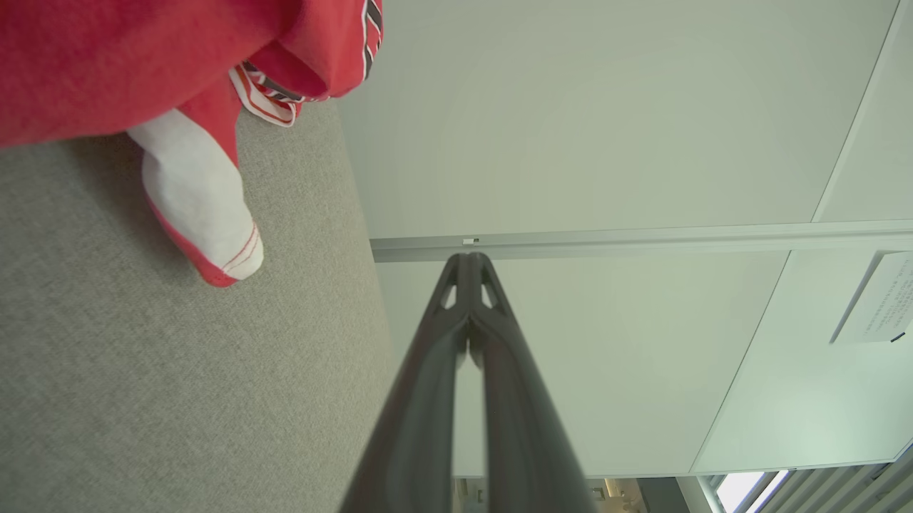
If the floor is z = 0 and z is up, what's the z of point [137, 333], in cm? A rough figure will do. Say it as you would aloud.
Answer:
zero centimetres
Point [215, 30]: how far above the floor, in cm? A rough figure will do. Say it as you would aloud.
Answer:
seven centimetres
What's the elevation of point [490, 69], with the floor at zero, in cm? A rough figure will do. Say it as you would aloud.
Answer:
fifteen centimetres
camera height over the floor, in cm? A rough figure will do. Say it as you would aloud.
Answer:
fifteen centimetres
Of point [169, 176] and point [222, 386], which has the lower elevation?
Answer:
point [222, 386]
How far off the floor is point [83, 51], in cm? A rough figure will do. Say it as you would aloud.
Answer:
five centimetres
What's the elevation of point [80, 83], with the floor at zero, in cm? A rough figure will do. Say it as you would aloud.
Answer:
five centimetres
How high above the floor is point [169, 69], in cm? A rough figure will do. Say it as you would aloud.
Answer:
six centimetres
